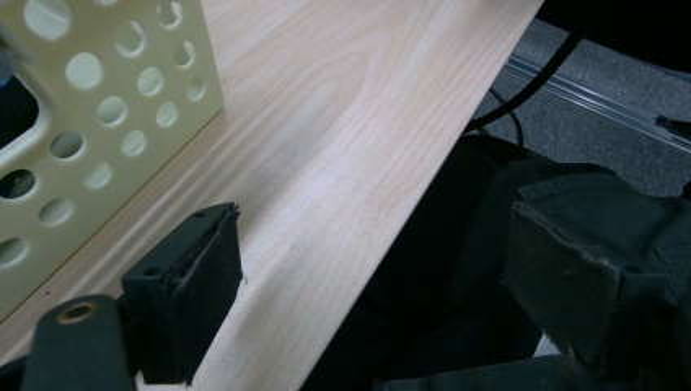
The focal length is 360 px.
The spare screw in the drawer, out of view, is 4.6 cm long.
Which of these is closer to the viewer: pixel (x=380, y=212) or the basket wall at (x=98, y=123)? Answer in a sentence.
Between pixel (x=380, y=212) and the basket wall at (x=98, y=123), the one more in the foreground is the basket wall at (x=98, y=123).
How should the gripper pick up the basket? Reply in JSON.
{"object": "basket", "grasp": "pinch the rim or the edge of the handle opening", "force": "gentle but firm", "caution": "lift slowly and keep it level"}
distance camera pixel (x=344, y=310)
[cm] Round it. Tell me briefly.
The depth of pixel (x=344, y=310) is 12 cm.
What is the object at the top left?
It is a cream-coloured basket with round holes in its side.
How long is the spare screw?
4.6 cm
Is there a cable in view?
Yes, a black one.
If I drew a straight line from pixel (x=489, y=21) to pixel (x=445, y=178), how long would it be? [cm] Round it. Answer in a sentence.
A string stretched from pixel (x=489, y=21) to pixel (x=445, y=178) would measure 13 cm.
